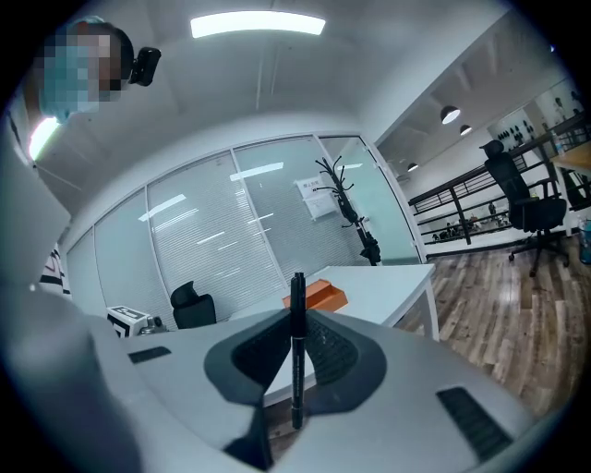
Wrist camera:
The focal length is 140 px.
How far is pixel (286, 232) from me, looking through this camera?
Answer:
Approx. 137 centimeters.
Tell me the distance between the camera and pixel (327, 199).
Answer:
Approx. 153 centimeters.
For this image, determine the depth of pixel (211, 130).
Answer:
Approx. 138 centimeters.
90 centimeters: is pixel (219, 126) farther than that from the camera? Write 1 for yes and 0 for no.
Answer:
1
I'm trying to tell which is farther from the camera, pixel (424, 249) or pixel (216, 305).
Answer:
Pixel (424, 249).
What distance separates pixel (367, 173) from the camera?
Answer:
Approx. 188 centimeters.
